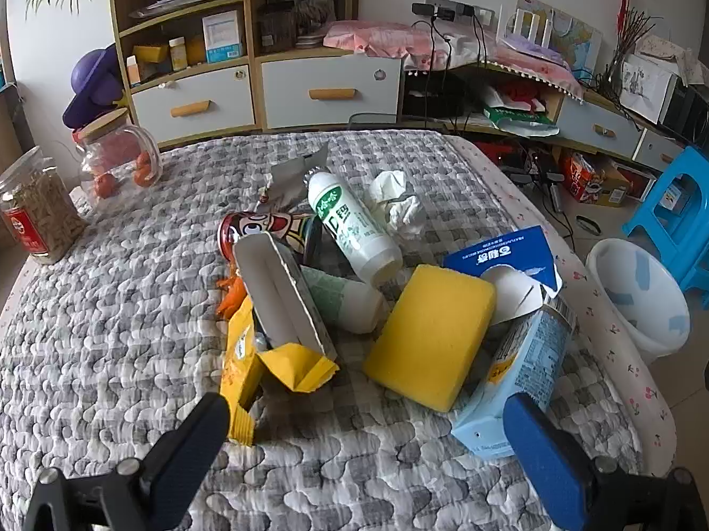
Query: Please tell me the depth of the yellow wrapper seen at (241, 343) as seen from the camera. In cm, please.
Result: Around 18.6 cm.
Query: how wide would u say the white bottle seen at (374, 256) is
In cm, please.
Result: My estimate is 3.2 cm.
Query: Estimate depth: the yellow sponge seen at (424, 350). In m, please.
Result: 0.195 m.
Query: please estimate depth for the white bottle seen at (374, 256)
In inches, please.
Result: The white bottle seen at (374, 256) sits about 9.0 in away.
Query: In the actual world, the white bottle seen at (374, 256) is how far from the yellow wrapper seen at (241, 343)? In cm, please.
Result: The distance is about 10.7 cm.
